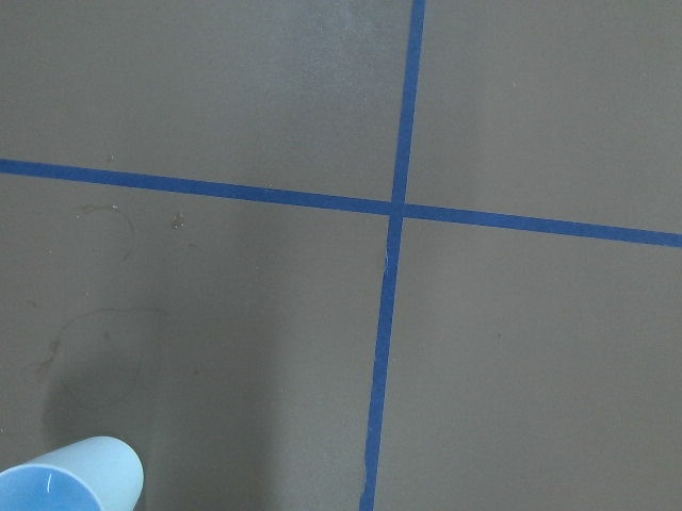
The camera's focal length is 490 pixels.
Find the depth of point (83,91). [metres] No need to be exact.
The depth is 0.35 metres.
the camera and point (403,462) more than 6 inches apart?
yes
